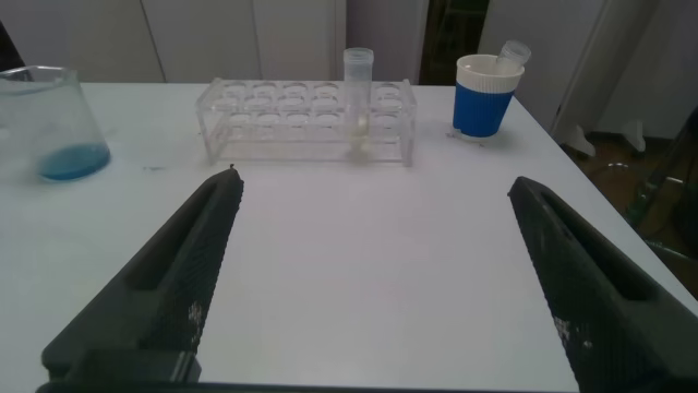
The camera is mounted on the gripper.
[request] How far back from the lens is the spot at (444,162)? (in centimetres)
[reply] Depth: 42 centimetres.
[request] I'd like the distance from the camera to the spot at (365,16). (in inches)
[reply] Around 47 inches.
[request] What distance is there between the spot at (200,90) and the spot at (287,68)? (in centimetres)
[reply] My estimate is 73 centimetres.
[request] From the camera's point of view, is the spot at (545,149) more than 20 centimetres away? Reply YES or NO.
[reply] YES
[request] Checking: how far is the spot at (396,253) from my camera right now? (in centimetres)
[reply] Maybe 31 centimetres.
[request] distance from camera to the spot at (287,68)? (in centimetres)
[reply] The camera is 125 centimetres from the spot at (287,68).
